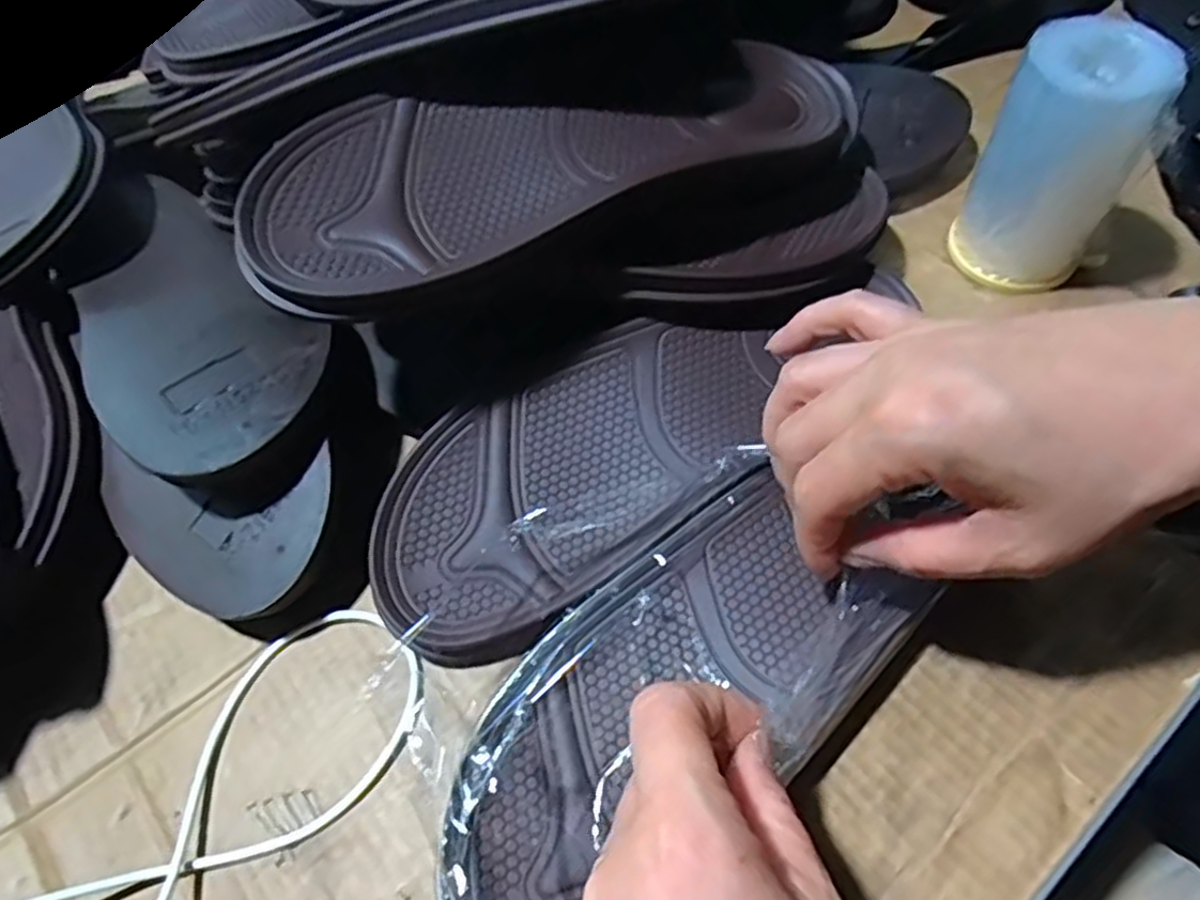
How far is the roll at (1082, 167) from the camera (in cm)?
35.2
